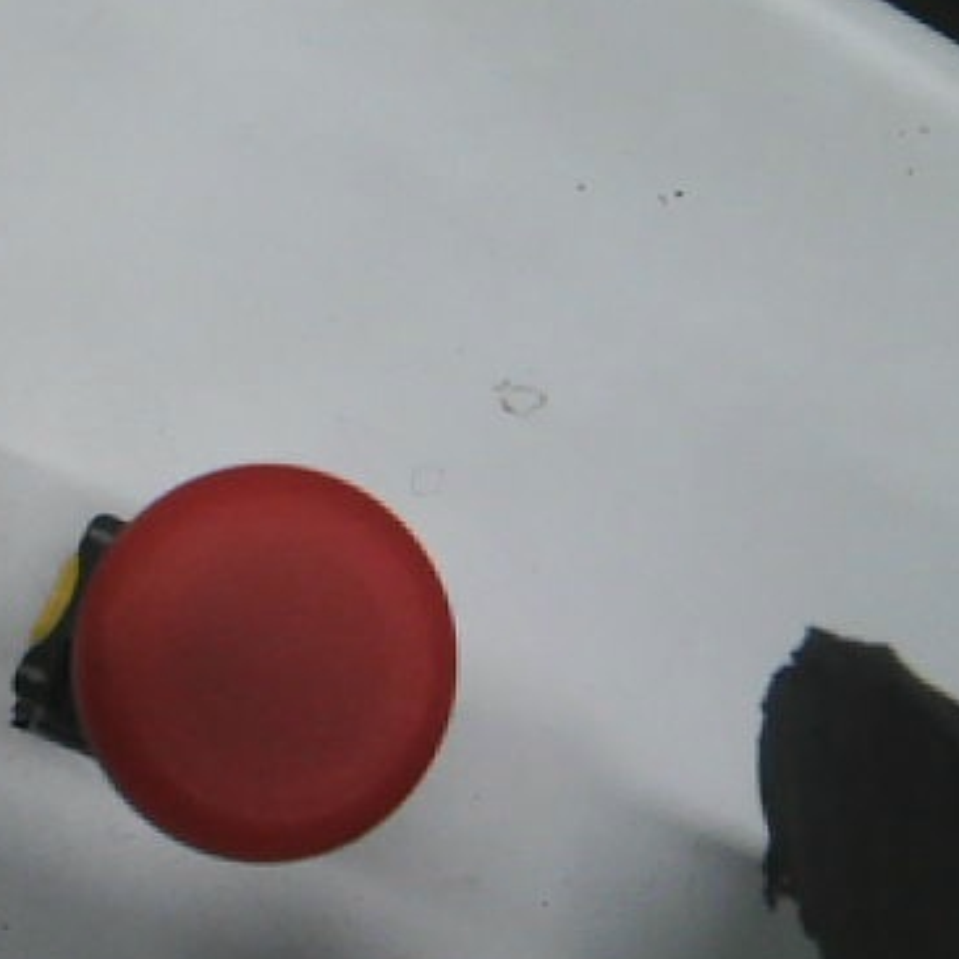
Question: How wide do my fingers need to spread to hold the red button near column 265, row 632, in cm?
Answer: 3.8 cm

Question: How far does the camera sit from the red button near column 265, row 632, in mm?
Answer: 126 mm

